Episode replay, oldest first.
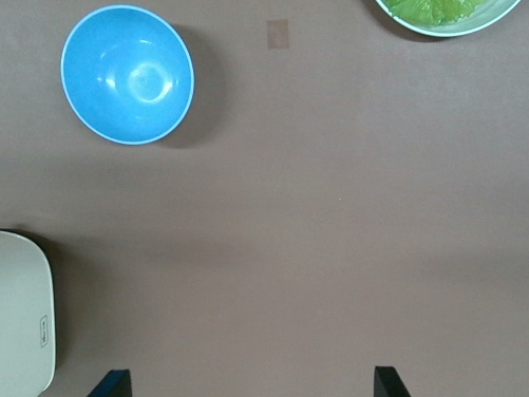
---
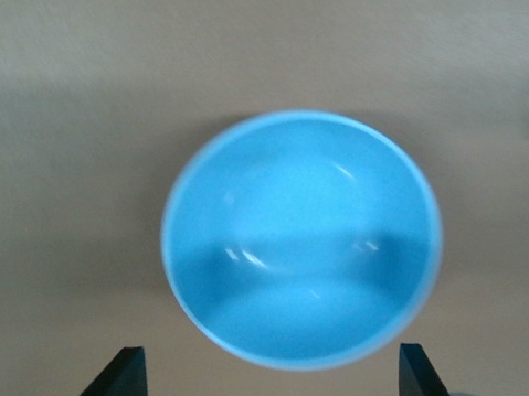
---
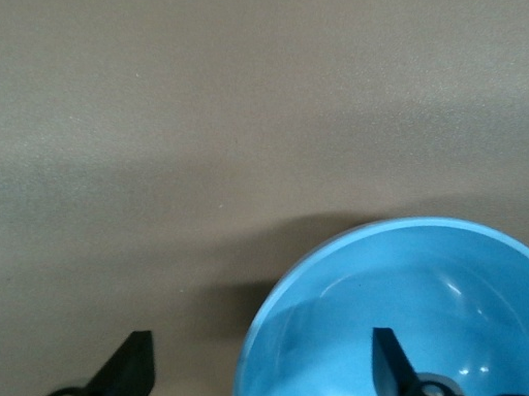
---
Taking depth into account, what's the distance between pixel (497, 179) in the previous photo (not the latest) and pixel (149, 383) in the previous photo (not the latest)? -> 26.7cm
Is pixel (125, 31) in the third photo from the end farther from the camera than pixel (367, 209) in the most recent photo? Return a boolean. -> true
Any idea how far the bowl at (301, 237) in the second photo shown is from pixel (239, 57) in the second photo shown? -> 11.2cm
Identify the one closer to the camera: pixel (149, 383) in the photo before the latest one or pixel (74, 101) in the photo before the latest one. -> pixel (74, 101) in the photo before the latest one
